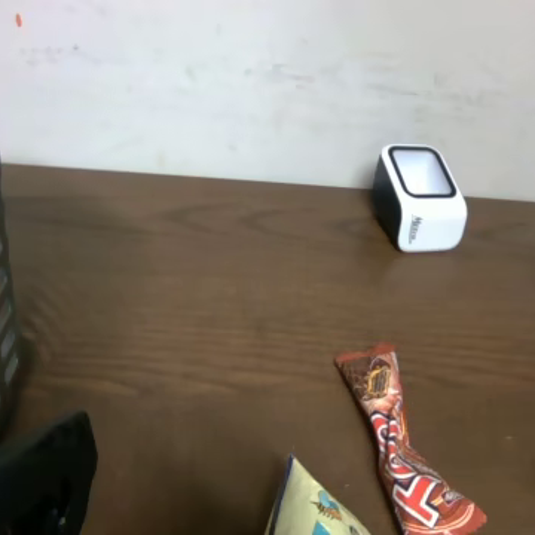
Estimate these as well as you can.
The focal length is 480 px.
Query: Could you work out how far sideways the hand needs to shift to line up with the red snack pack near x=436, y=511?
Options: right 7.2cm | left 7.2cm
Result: right 7.2cm
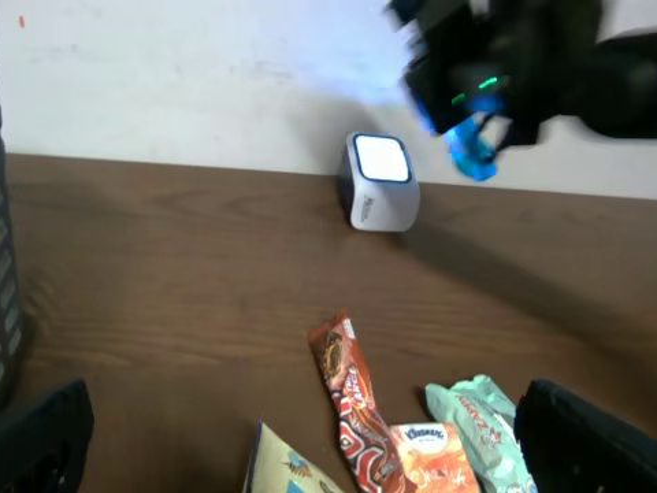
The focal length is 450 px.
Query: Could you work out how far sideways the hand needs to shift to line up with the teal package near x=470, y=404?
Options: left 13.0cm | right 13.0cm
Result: right 13.0cm
